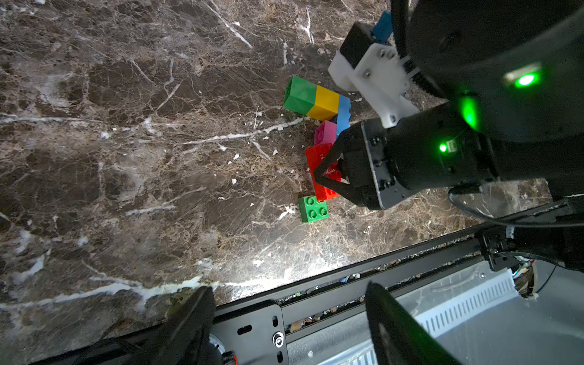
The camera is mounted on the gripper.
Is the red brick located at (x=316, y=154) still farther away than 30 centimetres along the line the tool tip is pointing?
nope

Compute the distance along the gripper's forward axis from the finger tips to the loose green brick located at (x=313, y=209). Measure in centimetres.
16.2 centimetres forward.

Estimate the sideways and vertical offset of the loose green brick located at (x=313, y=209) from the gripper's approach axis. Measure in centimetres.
Move the gripper 3.6 centimetres right and 7.0 centimetres down.

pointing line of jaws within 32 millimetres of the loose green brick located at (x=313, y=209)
nope

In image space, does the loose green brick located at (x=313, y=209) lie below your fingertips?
Nope.

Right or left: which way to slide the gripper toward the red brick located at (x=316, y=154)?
For the red brick located at (x=316, y=154), it's right.

